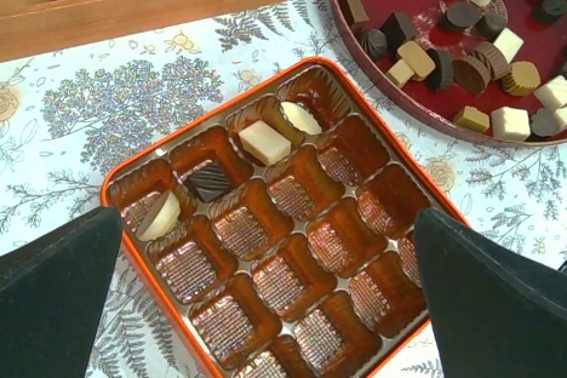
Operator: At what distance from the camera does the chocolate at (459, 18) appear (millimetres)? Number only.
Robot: 456
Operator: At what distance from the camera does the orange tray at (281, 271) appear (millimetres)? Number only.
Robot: 343
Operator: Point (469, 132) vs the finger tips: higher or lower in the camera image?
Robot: higher
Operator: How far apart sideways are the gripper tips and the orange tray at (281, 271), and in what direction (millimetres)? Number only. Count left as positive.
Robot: -6
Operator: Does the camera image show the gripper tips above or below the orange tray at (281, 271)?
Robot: above
